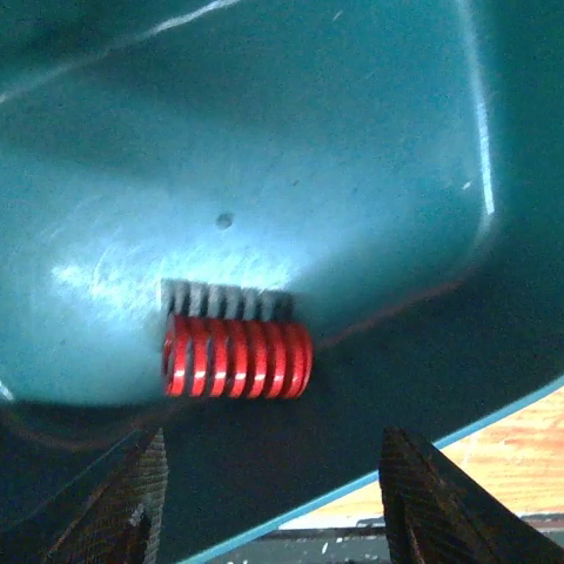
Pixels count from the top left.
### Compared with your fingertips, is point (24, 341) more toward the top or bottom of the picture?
Top

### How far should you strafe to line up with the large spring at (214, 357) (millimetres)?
20 mm left

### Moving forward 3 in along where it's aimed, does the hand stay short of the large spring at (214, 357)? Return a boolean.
False

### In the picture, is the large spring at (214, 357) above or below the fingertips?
Above

